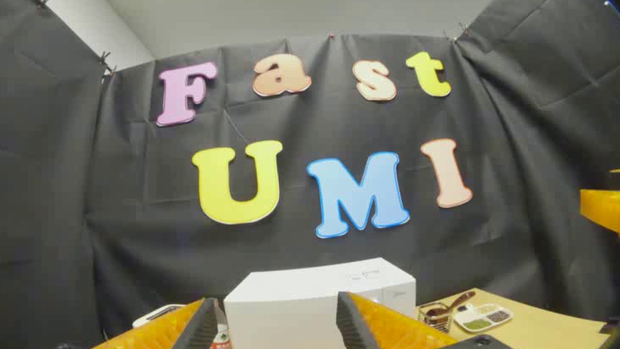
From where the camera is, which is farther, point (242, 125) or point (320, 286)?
point (242, 125)

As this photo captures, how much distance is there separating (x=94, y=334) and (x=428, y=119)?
1.76 metres

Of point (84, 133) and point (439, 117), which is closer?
point (84, 133)

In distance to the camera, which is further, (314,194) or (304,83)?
(304,83)

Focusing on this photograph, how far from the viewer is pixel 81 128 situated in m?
0.86

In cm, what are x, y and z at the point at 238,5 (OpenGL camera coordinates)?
(-61.0, 184.1, -204.3)

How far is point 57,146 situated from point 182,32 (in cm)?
226.0

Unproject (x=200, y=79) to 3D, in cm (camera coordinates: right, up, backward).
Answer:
(-51.2, 52.8, -114.9)

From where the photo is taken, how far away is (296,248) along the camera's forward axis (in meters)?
0.94

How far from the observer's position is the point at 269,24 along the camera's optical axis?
2320 millimetres

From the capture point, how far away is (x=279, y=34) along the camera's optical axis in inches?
96.53

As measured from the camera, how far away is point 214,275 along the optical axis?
872 mm

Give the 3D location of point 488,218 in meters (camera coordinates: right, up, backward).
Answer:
(0.794, -0.211, -0.986)

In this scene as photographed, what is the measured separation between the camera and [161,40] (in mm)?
2304

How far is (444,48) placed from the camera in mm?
1305

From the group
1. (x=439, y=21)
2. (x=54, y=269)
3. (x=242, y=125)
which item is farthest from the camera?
(x=439, y=21)

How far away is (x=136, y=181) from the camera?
93.9 cm

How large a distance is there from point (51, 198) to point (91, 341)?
656 millimetres

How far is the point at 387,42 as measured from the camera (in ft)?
4.24

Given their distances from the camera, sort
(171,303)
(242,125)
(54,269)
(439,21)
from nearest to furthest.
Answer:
(54,269), (171,303), (242,125), (439,21)

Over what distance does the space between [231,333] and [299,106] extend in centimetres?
96.9

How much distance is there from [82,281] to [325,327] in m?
0.90

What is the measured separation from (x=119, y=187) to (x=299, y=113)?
2.721 feet
